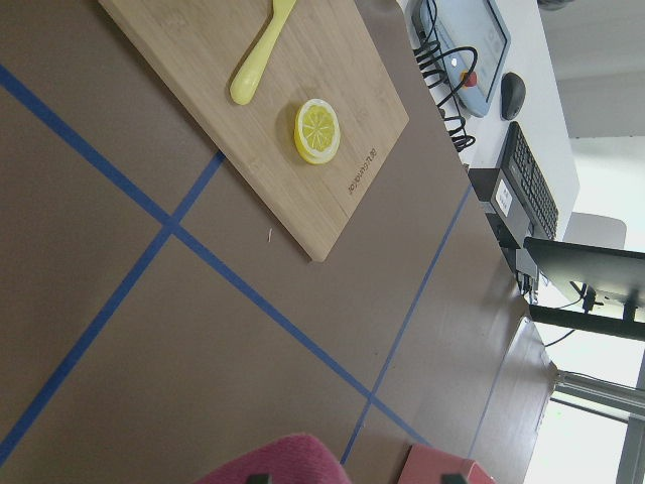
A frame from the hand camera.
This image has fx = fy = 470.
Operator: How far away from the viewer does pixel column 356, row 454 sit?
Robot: approx. 63.9 cm
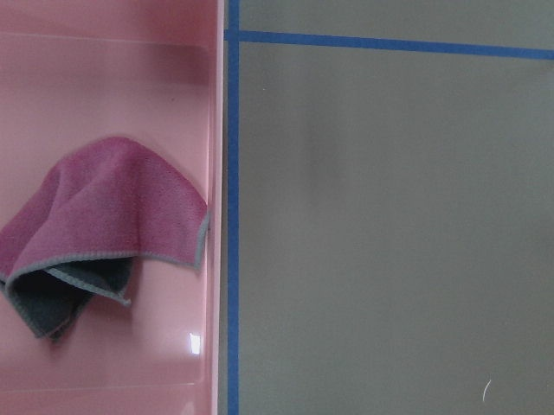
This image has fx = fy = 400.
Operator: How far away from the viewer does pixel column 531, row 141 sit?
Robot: approx. 40.3 cm
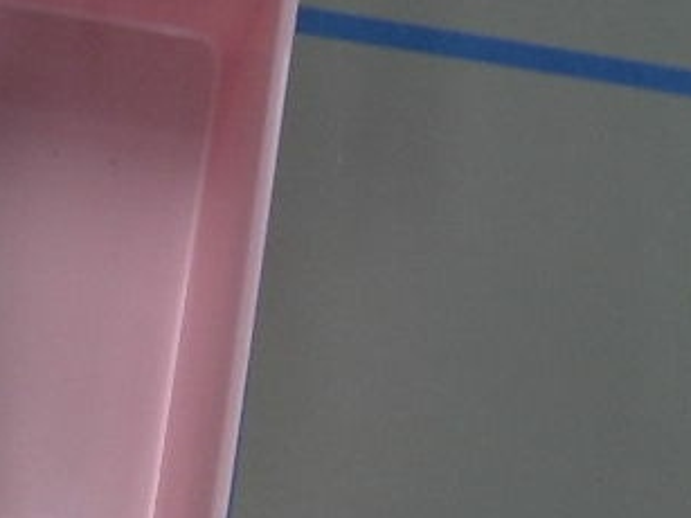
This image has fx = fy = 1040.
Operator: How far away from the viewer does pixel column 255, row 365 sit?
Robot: approx. 37.1 cm
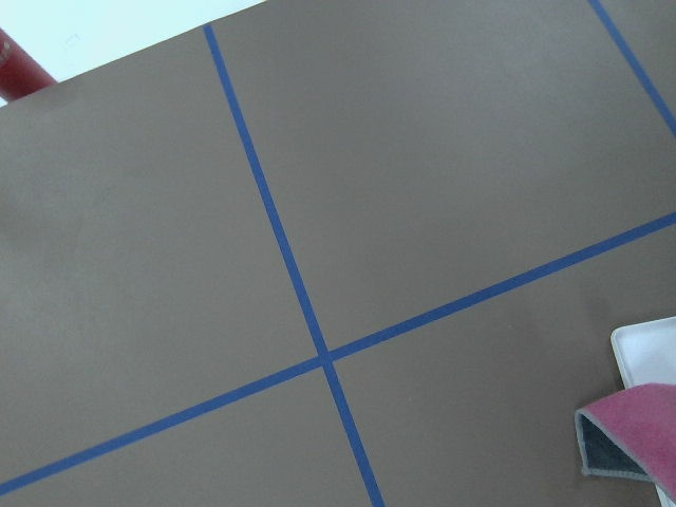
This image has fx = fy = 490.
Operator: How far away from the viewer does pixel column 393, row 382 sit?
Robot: approx. 44.2 cm
